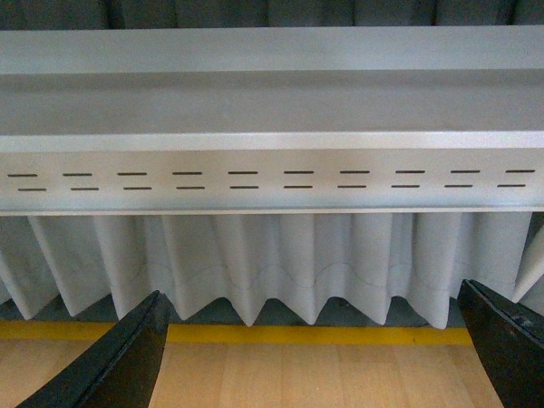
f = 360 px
depth reading for the point at <357, 265> (meters): 0.759
nearest to cam (the point at <498, 310>|the point at <346, 344>): point at <498, 310>
3D dist the point at <43, 247> to the point at <497, 317> (meters): 0.870
depth at the point at <344, 265> (meters): 0.768
camera proximity the point at <43, 247> vs the point at <497, 317>: point at <497, 317>
measured distance the point at <357, 265> to the point at <498, 310> (meters): 0.696
the point at <412, 306> depth value (meters): 0.740
est. distance the point at <412, 306> to the point at <346, 344> (meters): 0.158
